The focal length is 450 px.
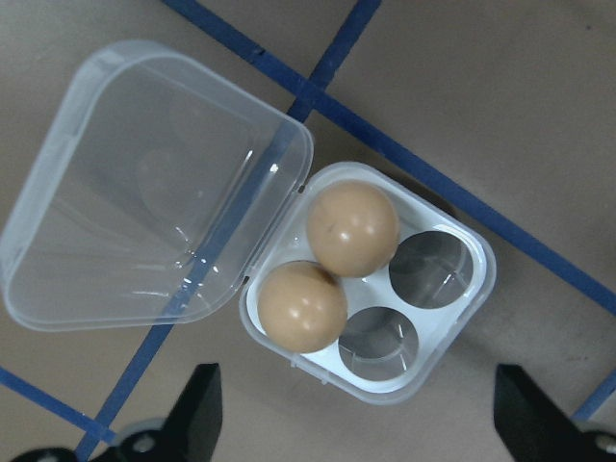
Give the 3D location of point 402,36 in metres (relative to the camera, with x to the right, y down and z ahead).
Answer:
(0.045, -0.097, 0.220)

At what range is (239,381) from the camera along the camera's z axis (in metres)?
0.27

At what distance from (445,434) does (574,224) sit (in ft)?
0.47

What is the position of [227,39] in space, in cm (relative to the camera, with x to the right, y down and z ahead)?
(-4.2, -9.5, 22.1)

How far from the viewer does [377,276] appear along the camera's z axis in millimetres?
216

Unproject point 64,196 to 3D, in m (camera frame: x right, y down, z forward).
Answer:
(-0.124, -0.017, 0.223)

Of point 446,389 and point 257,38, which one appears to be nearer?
point 257,38

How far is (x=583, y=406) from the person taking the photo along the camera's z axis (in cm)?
26.6

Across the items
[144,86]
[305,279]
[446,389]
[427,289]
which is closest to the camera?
[305,279]

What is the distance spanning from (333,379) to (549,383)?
135 millimetres

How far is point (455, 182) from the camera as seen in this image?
23.6cm

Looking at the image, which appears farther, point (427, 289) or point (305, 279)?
point (427, 289)

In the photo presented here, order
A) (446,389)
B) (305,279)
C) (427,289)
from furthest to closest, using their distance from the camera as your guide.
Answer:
(446,389) > (427,289) > (305,279)

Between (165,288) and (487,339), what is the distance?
186 mm

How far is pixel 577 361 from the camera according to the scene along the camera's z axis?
25.9 centimetres

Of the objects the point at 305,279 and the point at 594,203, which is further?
the point at 594,203

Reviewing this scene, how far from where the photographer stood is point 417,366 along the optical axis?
0.22 meters

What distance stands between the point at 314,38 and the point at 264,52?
0.03 metres

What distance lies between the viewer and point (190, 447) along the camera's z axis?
0.364 ft

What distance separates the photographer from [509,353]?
0.26 metres

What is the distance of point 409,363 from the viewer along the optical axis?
0.749ft

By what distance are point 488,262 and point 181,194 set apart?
16.0 cm

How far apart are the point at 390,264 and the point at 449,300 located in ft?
0.12
